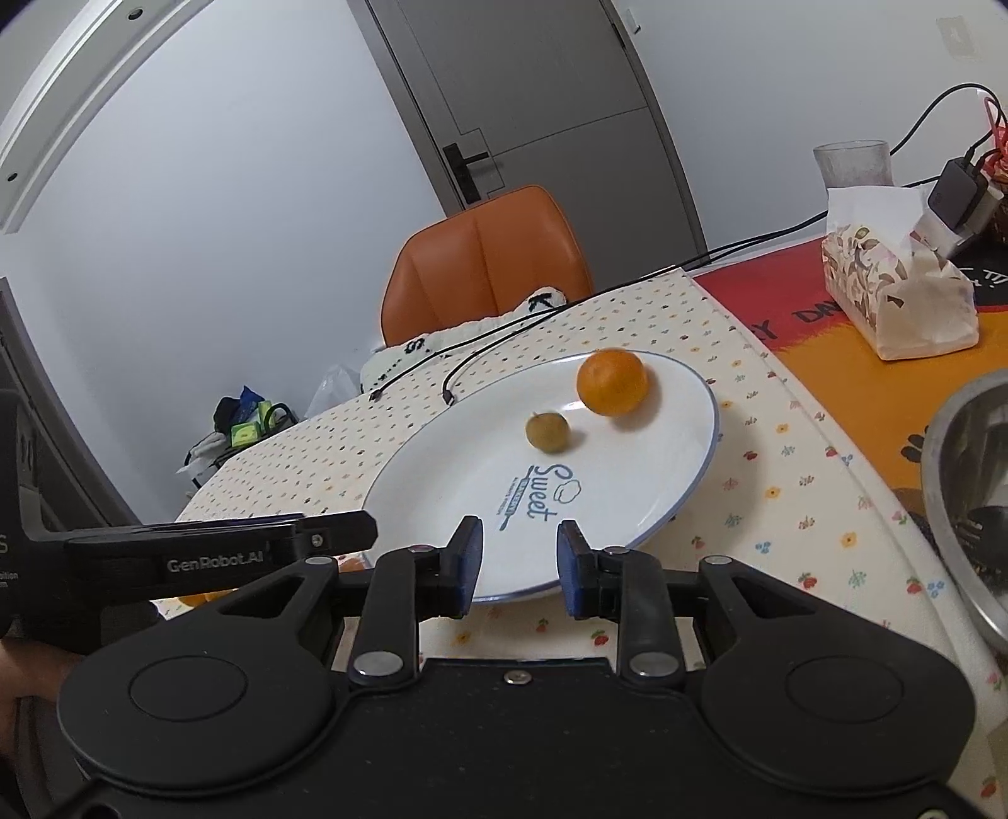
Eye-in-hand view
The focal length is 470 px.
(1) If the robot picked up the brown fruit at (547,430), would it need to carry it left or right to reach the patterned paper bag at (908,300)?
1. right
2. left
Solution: 1.
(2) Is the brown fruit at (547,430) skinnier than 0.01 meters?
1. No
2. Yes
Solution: 1.
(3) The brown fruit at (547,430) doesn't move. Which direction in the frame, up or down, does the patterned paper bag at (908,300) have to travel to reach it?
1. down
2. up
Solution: 1.
